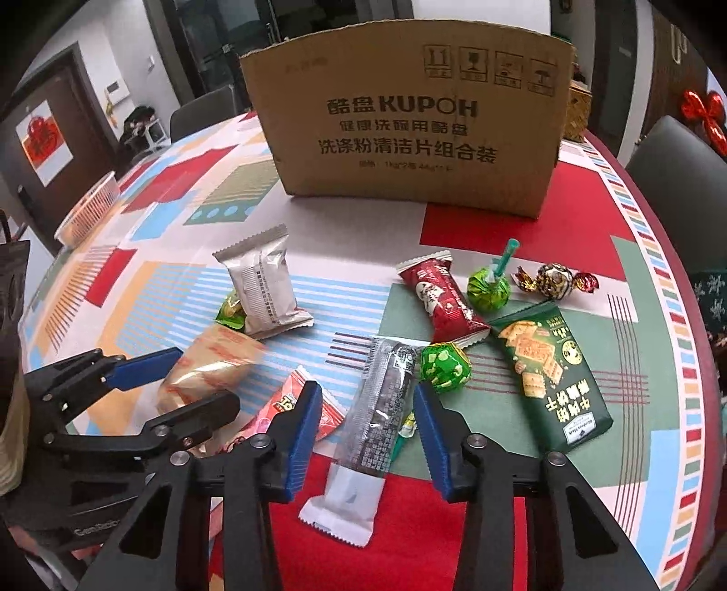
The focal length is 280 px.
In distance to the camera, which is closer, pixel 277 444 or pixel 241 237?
pixel 277 444

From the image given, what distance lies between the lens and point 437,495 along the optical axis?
0.359 feet

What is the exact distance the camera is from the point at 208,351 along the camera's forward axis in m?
0.133

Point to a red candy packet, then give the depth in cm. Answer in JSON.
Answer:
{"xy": [439, 300], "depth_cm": 14.6}

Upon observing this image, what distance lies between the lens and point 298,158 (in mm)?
208

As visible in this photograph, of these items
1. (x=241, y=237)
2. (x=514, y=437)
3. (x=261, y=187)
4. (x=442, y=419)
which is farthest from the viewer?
(x=261, y=187)

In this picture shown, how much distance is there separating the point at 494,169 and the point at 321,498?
22.7cm

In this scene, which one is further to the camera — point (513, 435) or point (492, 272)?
point (492, 272)

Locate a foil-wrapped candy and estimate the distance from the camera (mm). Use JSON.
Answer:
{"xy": [554, 281], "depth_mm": 143}

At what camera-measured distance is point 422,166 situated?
187mm

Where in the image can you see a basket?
(88, 212)

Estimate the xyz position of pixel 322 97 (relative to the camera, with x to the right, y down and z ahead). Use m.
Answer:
(-0.032, -0.152, 0.153)

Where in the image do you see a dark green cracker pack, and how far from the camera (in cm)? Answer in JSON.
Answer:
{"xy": [550, 373], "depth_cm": 12.0}

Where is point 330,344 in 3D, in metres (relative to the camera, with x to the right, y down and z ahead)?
(-0.022, 0.018, 0.162)

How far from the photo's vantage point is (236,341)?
0.467ft

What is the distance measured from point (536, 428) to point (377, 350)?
0.298 feet

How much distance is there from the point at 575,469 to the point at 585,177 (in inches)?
13.11

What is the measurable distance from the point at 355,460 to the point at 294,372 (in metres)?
0.060

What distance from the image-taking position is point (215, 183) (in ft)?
1.062

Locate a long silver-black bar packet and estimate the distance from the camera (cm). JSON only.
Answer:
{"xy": [379, 418], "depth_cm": 12.0}

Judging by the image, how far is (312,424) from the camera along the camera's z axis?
10.0 centimetres

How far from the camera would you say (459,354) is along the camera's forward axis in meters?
0.129
